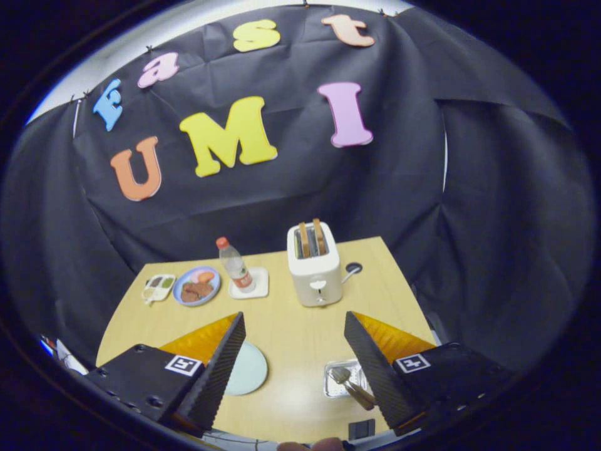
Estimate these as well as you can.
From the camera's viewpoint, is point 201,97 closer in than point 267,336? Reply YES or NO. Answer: NO
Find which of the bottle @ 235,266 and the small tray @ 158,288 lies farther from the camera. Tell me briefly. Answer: The small tray, I'd say.
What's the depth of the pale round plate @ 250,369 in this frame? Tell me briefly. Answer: 343 mm or so.
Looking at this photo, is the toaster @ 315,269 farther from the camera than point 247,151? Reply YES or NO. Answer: NO
